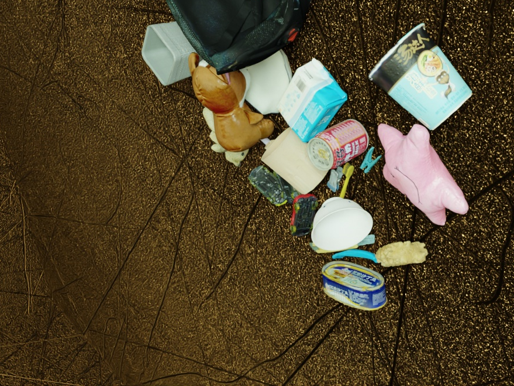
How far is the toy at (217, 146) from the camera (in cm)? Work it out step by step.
Opposite edges: (202, 110), (246, 156)
Physical span ≈ 13.7 cm
Apparent span = √((246 - 202)² + (156 - 110)²) = 64 px
Focal length ≈ 540 px
Depth = focal length · physical span / apparent span = 540 · 13.7 / 64 = 115.6 cm
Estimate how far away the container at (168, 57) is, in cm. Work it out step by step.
Opposite edges: (168, 22), (168, 85)
Physical span ≈ 12.3 cm
Apparent span = 85 - 22 = 63 px
Depth = focal length · physical span / apparent span = 540 · 12.3 / 63 = 105.4 cm
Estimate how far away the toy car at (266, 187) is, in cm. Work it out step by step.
Opposite edges: (252, 169), (287, 201)
Physical span ≈ 10.2 cm
Apparent span = √((287 - 252)² + (201 - 169)²) = 47 px
Depth = focal length · physical span / apparent span = 540 · 10.2 / 47 = 117.2 cm
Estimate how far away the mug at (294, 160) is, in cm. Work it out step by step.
Opposite edges: (272, 140), (318, 184)
Physical span ≈ 12.3 cm
Apparent span = √((318 - 272)² + (184 - 140)²) = 64 px
Depth = focal length · physical span / apparent span = 540 · 12.3 / 64 = 103.8 cm
